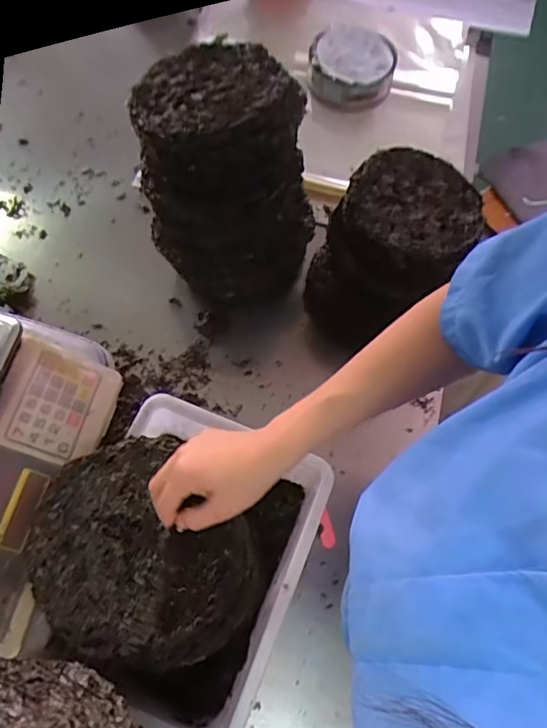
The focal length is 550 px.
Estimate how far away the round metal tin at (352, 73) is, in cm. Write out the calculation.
Edges: (308, 66), (396, 66)
True size ~ 17.5 cm
Size in the image = 396 - 308 = 88 px
Distance = focal length * true size / size in the image = 550 * 17.5 / 88 = 109.4 cm
